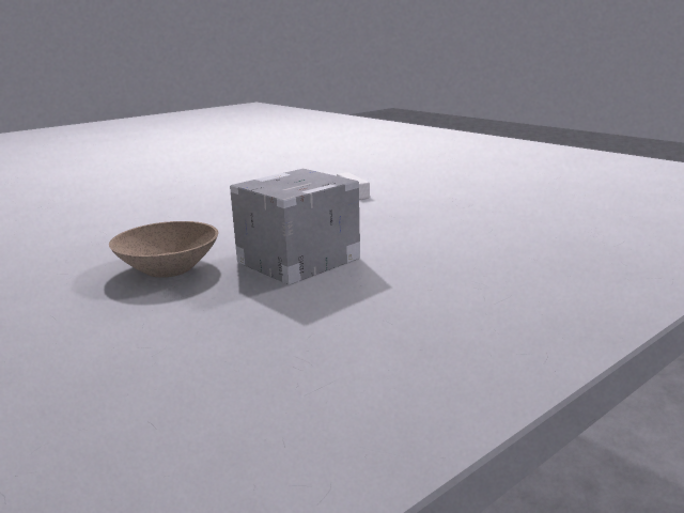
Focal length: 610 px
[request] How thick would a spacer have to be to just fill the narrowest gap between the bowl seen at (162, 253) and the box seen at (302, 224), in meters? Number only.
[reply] 0.012
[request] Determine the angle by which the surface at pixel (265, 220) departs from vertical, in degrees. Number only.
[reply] 0
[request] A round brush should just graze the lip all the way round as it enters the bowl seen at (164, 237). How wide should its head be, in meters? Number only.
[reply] 0.076
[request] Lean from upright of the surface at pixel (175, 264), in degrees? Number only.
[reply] 42
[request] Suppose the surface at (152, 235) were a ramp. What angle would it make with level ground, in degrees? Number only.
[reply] 52
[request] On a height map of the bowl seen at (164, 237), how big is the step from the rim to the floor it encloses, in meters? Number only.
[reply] 0.020
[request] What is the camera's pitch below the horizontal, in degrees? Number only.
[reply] 21
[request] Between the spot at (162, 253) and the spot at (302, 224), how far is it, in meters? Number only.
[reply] 0.131
